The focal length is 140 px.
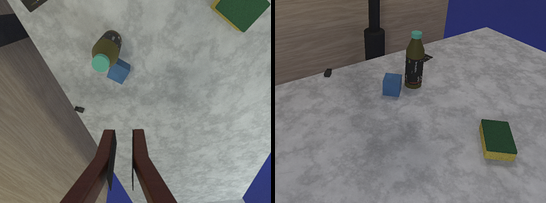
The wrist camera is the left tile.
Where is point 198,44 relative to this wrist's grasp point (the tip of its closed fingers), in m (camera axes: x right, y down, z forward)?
(0.188, -0.193, 0.276)

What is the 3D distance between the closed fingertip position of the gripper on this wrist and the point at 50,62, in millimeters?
417

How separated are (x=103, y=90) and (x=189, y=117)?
0.355 meters

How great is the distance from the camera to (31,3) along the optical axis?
331 millimetres

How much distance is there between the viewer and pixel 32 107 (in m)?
0.694

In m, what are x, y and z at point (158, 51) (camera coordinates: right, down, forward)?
(0.068, -0.146, 0.404)

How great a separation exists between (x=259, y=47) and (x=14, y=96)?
92.9 centimetres

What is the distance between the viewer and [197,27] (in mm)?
368

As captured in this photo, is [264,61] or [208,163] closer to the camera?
[264,61]

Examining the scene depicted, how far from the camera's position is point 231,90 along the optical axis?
1.601 ft

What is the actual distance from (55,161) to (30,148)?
0.607ft

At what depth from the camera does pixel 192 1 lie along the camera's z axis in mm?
334

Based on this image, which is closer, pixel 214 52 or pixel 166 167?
pixel 214 52

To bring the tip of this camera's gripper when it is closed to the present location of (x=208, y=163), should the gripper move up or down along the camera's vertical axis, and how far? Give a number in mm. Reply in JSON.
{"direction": "down", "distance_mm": 321}

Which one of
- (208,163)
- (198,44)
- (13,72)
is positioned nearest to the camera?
(198,44)

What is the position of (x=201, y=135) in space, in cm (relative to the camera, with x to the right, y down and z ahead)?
(29.9, 15.3, 62.8)

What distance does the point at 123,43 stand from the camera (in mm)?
389

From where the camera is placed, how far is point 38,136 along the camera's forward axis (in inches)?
27.34

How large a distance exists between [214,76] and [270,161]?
2549 millimetres

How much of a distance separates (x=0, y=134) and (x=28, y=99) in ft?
0.653

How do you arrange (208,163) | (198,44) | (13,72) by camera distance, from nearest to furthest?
(198,44), (13,72), (208,163)

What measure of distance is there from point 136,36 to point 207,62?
0.749 ft

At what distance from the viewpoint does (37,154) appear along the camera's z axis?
672 millimetres

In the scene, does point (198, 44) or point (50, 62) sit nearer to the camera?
point (198, 44)

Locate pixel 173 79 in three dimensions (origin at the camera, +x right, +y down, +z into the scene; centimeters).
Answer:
(12.7, -7.2, 45.9)

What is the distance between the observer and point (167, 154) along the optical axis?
71.3cm

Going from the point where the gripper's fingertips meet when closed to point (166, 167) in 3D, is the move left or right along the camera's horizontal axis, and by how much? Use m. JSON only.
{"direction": "right", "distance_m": 0.191}
